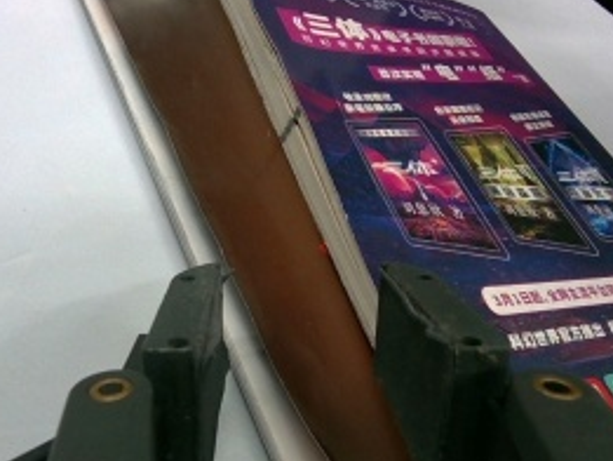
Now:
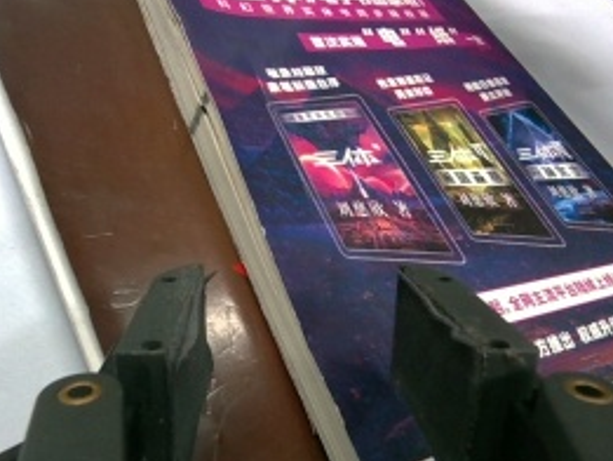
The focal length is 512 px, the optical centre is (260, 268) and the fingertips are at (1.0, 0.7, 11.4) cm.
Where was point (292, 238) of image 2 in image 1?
[368, 225]
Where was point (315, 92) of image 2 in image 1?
[383, 114]
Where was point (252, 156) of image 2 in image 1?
[335, 160]
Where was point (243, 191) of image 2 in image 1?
[329, 186]
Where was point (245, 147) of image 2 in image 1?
[330, 152]
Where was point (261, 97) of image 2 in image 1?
[340, 115]
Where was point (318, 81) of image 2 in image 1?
[385, 105]
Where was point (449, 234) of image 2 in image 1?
[496, 235]
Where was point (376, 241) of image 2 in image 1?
[435, 234]
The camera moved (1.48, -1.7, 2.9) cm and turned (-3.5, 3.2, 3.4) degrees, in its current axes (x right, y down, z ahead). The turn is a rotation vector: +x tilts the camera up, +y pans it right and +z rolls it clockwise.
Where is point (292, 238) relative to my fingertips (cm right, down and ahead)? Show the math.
Match in image 1: (368, 225)
Lens distortion: small
Corrected for the turn = (368, 225) rotated by (3.5, -3.2, -3.4) degrees = (335, 188)
Disparity in y = 188 − 238 = -50 px
Pixels from centre = 188 − 268 = -80 px
Depth = (focal length × move down − pixels from centre × move ahead) ÷ disparity = (512 × (-1.7) − (-80) × 2.9) ÷ (-50) = (-870.4 − (-232)) ÷ (-50) = -638.4 ÷ (-50) = 12.8 cm
Right of the camera = (x − centre x) × depth ÷ focal length = (292 − 260) × 12.8 ÷ 512 = 0.8 cm
Down from the camera = (y − centre y) × depth ÷ focal length = (238 − 268) × 12.8 ÷ 512 = -0.8 cm
From the fingertips = (right, down, depth) − fingertips = (0.8, -0.8, 12.8) − (1.0, 0.7, 11.4) = (-0.2, -1.5, 1.4) cm
If I closed now, would that point be between the fingertips? no
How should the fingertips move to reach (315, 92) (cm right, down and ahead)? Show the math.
Match in image 1: (383, 114)
Lens distortion: small
Corrected for the turn = (383, 114) rotated by (3.5, -3.2, -3.4) degrees = (345, 75)
Disparity in x = 345 − 315 = 30 px
Pixels from centre = 345 − 260 = 85 px
Depth = (focal length × move right − pixels from centre × move ahead) ÷ disparity = (512 × 1.48 − 85 × 2.9) ÷ 30 = (757.76 − 246.5) ÷ 30 = 511.26 ÷ 30 = 17.0 cm
Right of the camera = (x − centre x) × depth ÷ focal length = (315 − 260) × 17.0 ÷ 512 = 1.8 cm
Down from the camera = (y − centre y) × depth ÷ focal length = (92 − 268) × 17.0 ÷ 512 = -5.8 cm
From the fingertips = (right, down, depth) − fingertips = (1.8, -5.8, 17.0) − (1.0, 0.7, 11.4) = (0.8, -6.5, 5.6) cm
If I closed now, would that point be between the fingertips? no
